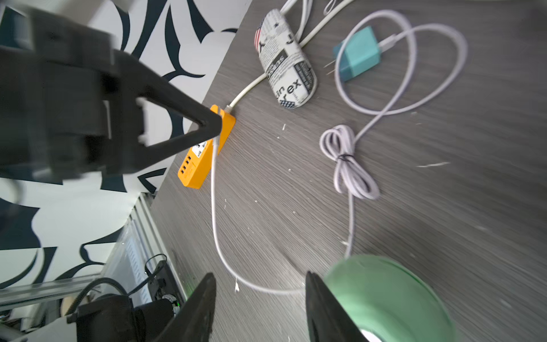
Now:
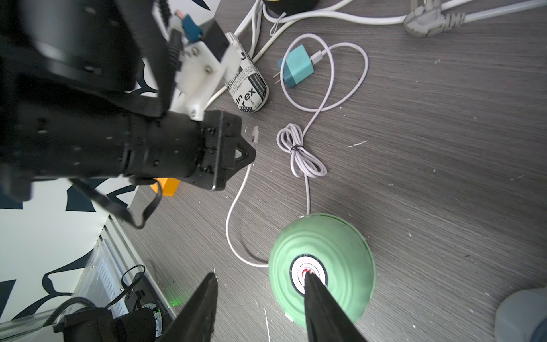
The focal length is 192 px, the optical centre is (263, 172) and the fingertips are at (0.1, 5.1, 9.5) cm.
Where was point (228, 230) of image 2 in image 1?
[255, 238]
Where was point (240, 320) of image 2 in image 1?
[260, 340]
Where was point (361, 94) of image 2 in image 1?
[448, 98]
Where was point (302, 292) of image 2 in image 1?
out of view
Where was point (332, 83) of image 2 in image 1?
[407, 79]
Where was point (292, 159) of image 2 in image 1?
[337, 171]
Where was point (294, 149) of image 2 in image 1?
[341, 159]
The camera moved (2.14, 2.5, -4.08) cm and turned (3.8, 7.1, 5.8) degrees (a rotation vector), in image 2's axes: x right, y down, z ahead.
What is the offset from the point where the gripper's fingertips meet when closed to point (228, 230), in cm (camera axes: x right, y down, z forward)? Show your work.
Same point in image 1: (255, 238)
Lens distortion: small
Without the rotation = (255, 238) rotated by (-3.8, -7.1, -5.8) degrees = (238, 255)
Disparity in y = 255 − 230 = 25 px
Pixels from centre = 255 − 172 = 83 px
Depth = (focal length × move down − pixels from centre × move ahead) ÷ disparity = (192 × 2.5 − 83 × (-4.08)) ÷ 25 = (480 − (-338.64)) ÷ 25 = 818.64 ÷ 25 = 32.7 cm
Right of the camera ≈ -5.9 cm
Down from the camera ≈ 9.2 cm
From the fingertips = (right, down, depth) − fingertips = (-5.9, 9.2, 32.7) − (0.1, 5.1, 9.5) = (-6.0, 4.1, 23.2) cm
Would closing now pinch that exact spot? no
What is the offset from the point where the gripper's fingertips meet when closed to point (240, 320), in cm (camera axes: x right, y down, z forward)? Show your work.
Same point in image 1: (260, 340)
Lens distortion: small
Without the rotation = (260, 340) rotated by (-3.8, -7.1, -5.8) degrees = (254, 365)
Disparity in y = 365 − 320 = 45 px
Pixels from centre = 365 − 172 = 193 px
Depth = (focal length × move down − pixels from centre × move ahead) ÷ disparity = (192 × 2.5 − 193 × (-4.08)) ÷ 45 = (480 − (-787.44)) ÷ 45 = 1267.44 ÷ 45 = 28.2 cm
Right of the camera ≈ -3.3 cm
Down from the camera ≈ 20.3 cm
From the fingertips = (right, down, depth) − fingertips = (-3.3, 20.3, 28.2) − (0.1, 5.1, 9.5) = (-3.4, 15.2, 18.7) cm
Would closing now pinch that exact spot? no
